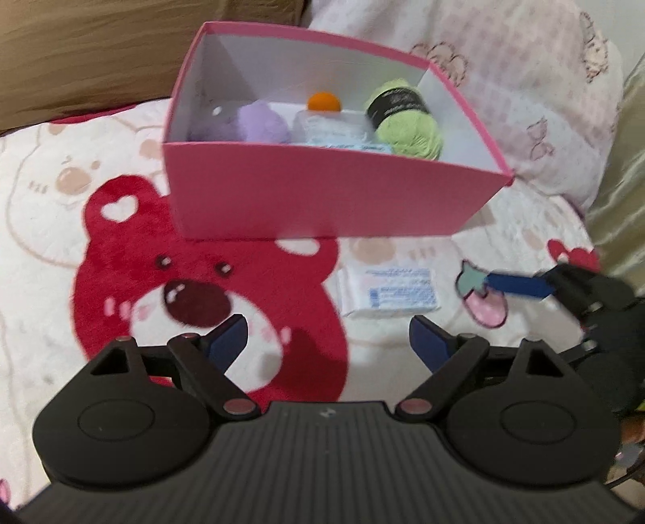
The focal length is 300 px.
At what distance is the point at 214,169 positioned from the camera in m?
0.167

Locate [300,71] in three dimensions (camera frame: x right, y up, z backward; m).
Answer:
(-0.030, 0.210, -0.312)

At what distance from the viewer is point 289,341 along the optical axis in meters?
0.215

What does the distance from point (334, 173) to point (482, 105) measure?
0.330m

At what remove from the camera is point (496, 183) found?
23.8 cm

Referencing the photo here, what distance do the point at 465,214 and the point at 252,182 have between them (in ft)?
0.688

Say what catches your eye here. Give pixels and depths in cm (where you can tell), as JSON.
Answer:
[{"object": "pink patterned pillow", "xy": [503, 81], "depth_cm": 34.5}, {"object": "clear packet", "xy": [334, 129]}, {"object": "pink box", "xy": [322, 198], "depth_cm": 21.6}, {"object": "orange ball", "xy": [322, 100], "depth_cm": 31.6}, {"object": "purple plush", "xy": [258, 125], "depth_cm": 26.6}]

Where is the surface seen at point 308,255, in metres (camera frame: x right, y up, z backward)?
(-0.015, -0.006, -0.258)

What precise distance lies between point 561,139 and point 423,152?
1.024ft

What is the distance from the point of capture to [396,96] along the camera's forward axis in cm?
30.7

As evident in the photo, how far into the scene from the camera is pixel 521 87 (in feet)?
1.130

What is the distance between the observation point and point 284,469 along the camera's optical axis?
1.70 inches

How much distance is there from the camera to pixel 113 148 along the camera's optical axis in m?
0.251

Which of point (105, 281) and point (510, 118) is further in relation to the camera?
point (510, 118)

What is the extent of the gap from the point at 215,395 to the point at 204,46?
33.0 cm

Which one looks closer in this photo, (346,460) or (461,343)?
(346,460)

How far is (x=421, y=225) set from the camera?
28.2 cm

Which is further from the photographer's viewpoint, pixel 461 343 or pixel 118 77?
pixel 118 77
